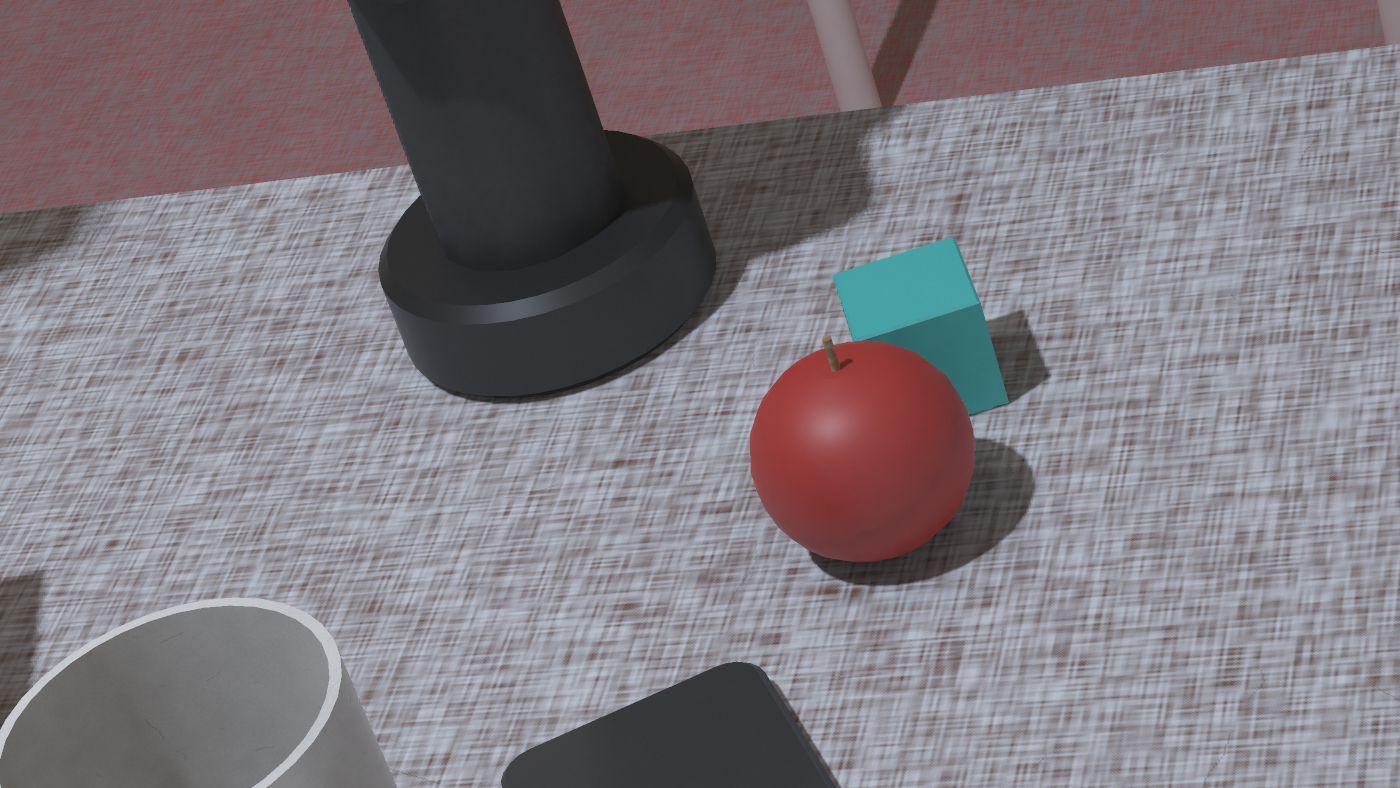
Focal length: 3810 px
Q1. Camera distance of the point at (x=702, y=614)?
A1. Roughly 103.5 centimeters from the viewpoint.

Q2. Distance between the cube at (x=927, y=316) and the point at (x=1273, y=184) please
A2. About 13.5 centimeters, straight-line.

Q3. Tell me how far into the scene the cube at (x=927, y=316) sits, measured from the camera.
A3. It's 105.5 centimeters away.

Q4. Tell me which of the point at (x=374, y=125) and the point at (x=839, y=375) sits nearer to the lens.
A4. Should be the point at (x=839, y=375).

Q5. How long would a straight line from the point at (x=839, y=375) to the point at (x=374, y=125) be?
A5. I get 180.6 centimeters.

Q6. how far away is the point at (x=17, y=659) from the camera in this shot
A6. Close to 110.8 centimeters.

